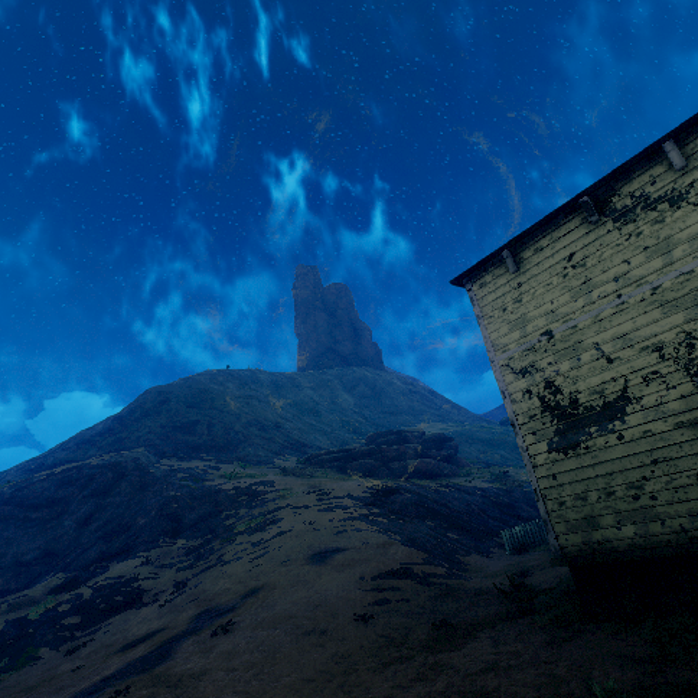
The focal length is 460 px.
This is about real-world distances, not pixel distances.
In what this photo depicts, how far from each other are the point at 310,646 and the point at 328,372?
67800mm

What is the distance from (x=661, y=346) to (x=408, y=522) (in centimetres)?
1522

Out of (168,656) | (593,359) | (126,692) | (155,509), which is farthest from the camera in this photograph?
(155,509)

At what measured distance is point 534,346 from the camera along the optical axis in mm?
9158

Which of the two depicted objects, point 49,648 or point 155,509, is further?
point 155,509

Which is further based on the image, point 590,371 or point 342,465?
point 342,465

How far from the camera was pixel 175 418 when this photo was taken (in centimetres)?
4408

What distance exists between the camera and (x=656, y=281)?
7516 mm

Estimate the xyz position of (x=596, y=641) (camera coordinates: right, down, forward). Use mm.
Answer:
(3799, 4495, 6879)

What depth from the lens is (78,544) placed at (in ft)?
83.8

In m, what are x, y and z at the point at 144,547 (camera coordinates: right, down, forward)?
(-9.75, 9.55, 22.44)

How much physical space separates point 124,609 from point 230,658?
999 centimetres

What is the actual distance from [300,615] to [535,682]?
22.2ft

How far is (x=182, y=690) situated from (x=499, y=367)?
28.7ft

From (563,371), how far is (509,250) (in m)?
2.81

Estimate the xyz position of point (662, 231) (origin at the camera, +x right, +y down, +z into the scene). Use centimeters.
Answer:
(525, -195, 752)

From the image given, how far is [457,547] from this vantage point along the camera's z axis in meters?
18.6

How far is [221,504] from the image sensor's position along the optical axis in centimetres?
2514

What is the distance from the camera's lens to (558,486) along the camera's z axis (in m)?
8.55

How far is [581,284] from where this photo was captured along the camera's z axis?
8518mm

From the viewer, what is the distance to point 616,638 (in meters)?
6.81

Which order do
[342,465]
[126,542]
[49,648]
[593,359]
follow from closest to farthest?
[593,359] → [49,648] → [126,542] → [342,465]

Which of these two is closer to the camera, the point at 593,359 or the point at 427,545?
the point at 593,359
